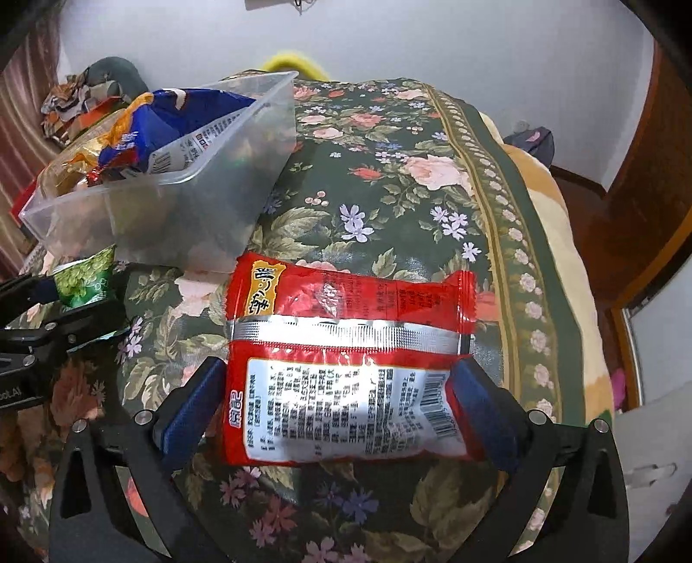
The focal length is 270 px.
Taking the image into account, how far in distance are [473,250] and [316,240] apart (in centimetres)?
9.3

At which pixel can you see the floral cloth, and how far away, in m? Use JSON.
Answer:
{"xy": [389, 182], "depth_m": 0.180}

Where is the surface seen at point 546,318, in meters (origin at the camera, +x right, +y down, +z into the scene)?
(0.117, 0.018, 0.116)

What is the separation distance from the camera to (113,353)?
0.109m

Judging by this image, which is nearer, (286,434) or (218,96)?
(286,434)

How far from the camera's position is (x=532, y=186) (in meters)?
0.187

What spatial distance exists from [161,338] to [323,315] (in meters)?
0.091

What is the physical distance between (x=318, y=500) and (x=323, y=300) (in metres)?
0.083

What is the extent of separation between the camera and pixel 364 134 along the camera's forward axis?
0.257 meters

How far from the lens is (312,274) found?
109 millimetres

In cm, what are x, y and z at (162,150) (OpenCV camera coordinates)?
(-7.7, -6.0, 8.7)

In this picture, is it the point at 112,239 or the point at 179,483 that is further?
the point at 112,239

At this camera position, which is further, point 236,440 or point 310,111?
point 310,111

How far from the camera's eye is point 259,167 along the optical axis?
0.488 feet

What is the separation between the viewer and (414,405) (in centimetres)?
8.0

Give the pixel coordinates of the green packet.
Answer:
[84,277]

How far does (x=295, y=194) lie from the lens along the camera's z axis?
6.96 inches

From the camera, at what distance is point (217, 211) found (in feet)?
0.367

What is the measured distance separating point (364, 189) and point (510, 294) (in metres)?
0.117

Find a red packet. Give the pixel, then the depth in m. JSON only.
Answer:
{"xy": [346, 373], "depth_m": 0.086}
